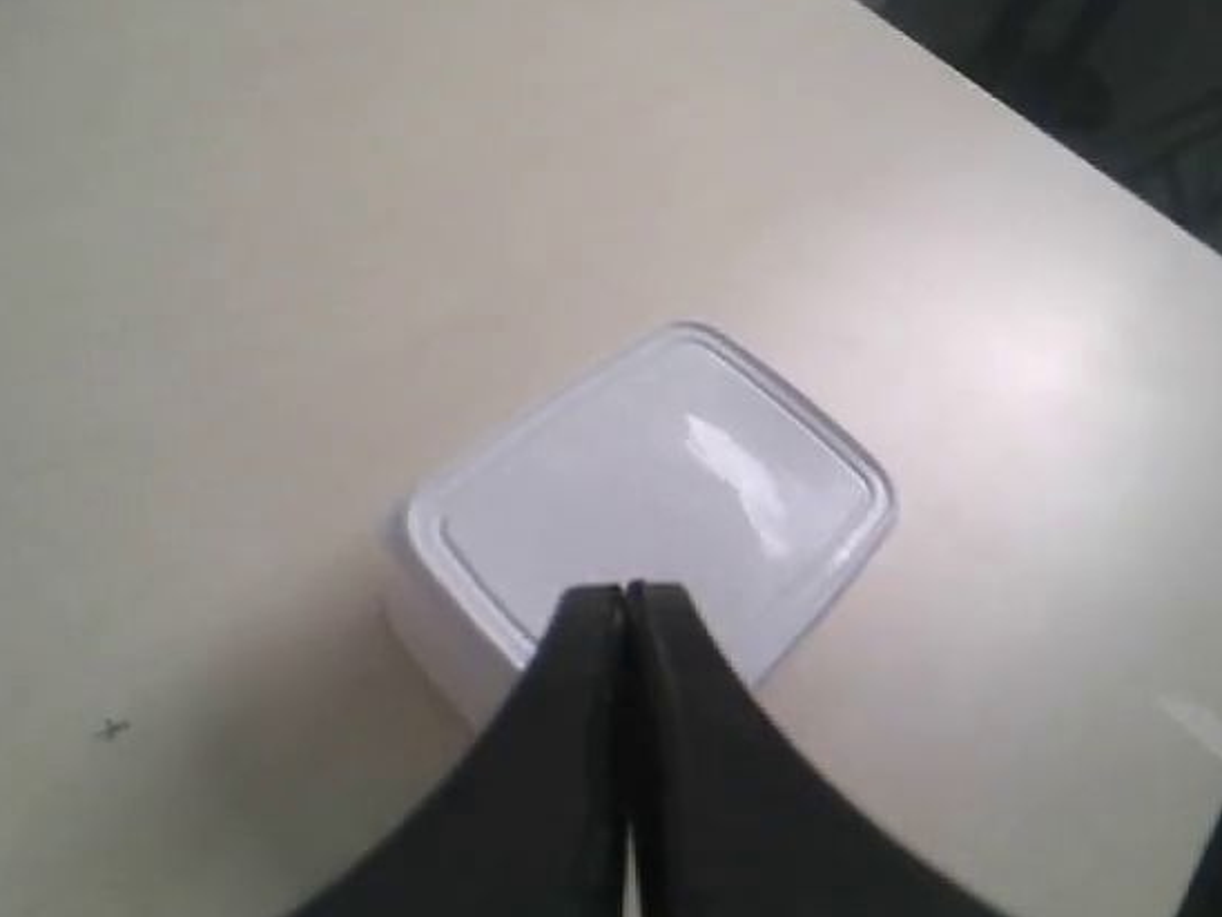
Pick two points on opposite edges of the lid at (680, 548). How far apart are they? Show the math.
Real size ≈ 12.7 cm
Edge pixels: (538, 406), (784, 652)
Size in pixels = √((784 - 538)² + (652 - 406)²) = 348 px
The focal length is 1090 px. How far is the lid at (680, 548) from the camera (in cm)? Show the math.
Distance = focal length × real size / size in pixels = 1090 × 12.7 / 348 = 39.8 cm
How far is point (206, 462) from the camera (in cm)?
43.5
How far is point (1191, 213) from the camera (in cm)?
214.1
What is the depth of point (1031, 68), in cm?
235.4
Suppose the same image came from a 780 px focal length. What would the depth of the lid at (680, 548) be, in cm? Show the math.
Distance = focal length × real size / size in pixels = 780 × 12.7 / 348 = 28.5 cm
